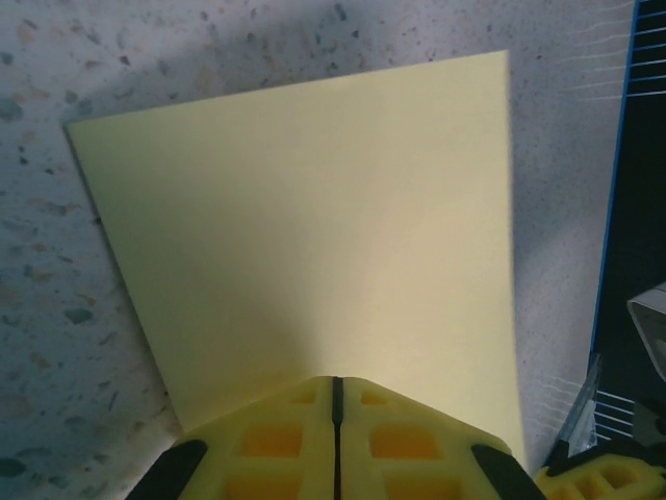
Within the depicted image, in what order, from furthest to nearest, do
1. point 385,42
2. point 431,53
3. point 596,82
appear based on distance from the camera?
1. point 596,82
2. point 431,53
3. point 385,42

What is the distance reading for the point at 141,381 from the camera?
8.2 centimetres

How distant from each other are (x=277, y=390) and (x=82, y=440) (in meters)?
0.04

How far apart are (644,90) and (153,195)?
2.002 feet

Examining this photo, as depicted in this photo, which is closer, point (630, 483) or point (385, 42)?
point (385, 42)

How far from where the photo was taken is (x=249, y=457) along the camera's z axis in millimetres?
60

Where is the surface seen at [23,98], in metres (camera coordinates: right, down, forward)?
(-0.048, -0.023, 0.062)

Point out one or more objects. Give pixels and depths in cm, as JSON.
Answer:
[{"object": "sheet", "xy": [312, 229], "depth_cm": 10.5}]

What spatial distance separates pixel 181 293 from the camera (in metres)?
0.09

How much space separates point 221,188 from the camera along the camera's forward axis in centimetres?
8.7

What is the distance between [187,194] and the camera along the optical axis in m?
0.08

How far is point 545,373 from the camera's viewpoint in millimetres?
354

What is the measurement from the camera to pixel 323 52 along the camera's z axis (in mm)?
107

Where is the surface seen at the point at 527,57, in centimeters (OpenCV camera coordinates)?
(10.6, -10.5, 22.0)

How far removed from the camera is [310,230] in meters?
0.10

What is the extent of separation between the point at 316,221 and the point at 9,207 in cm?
6.3

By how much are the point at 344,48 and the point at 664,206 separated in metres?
0.57

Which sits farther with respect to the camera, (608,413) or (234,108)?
(608,413)
